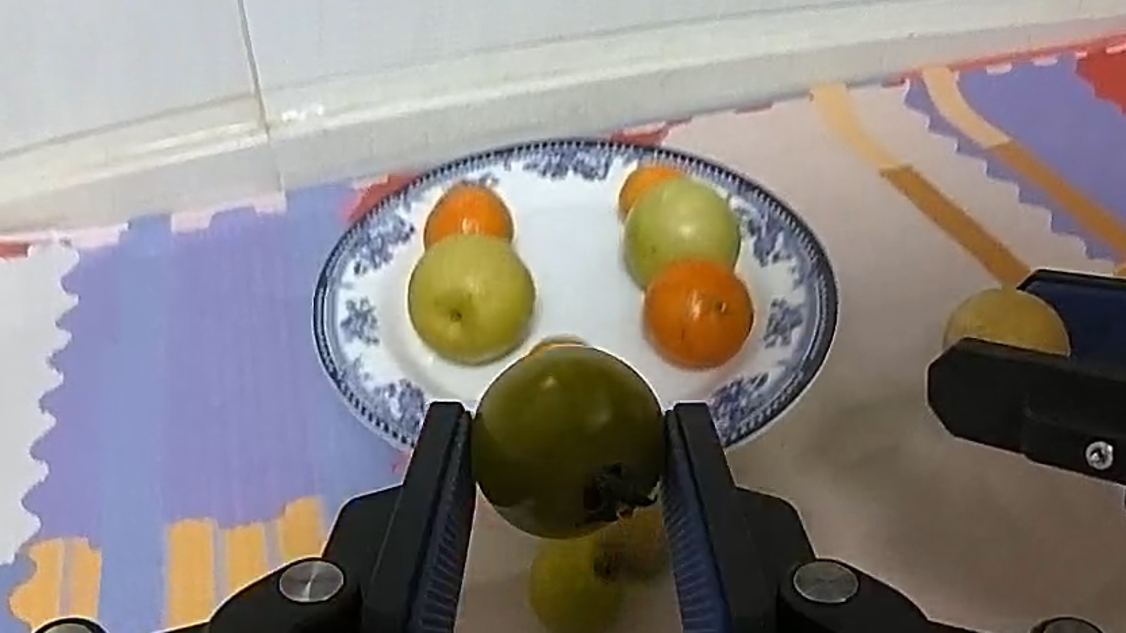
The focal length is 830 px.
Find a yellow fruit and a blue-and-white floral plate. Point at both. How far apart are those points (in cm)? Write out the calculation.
Yellow fruit: pixel (1015, 319), depth ≈ 14.0 cm
Blue-and-white floral plate: pixel (557, 184), depth ≈ 41.7 cm
Offset across the image ≈ 9.6 cm
Depth offset = 41.7 - 14.0 = 27.7 cm
Straight-line distance = √(offset across the image² + depth offset²) = √(9.6² + 27.7²) = 29.3 cm
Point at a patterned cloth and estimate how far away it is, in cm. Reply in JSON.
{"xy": [91, 422], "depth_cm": 29.5}
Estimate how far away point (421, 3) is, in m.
0.401
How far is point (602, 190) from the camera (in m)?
0.414
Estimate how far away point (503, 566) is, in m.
0.248
